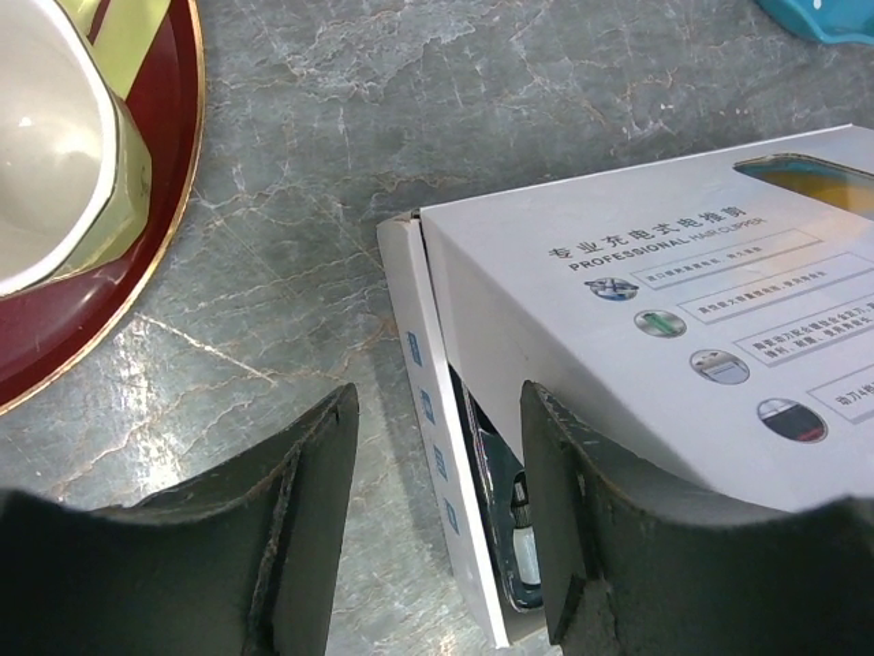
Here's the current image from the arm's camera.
<question>So if the red plate at 52,324 were to go to where the box at 687,297 is, what's that move in the camera's left/right, up/down and forward/back?</question>
<answer>23.0 cm to the right, 0.7 cm up, 6.3 cm back</answer>
<question>are the fingers sitting to the left of the blue plate at 826,21?</question>
<answer>yes</answer>
<question>Which direction in the image, down or up, should the blue plate at 826,21 be moved toward the box at 687,297?</question>
<answer>down</answer>
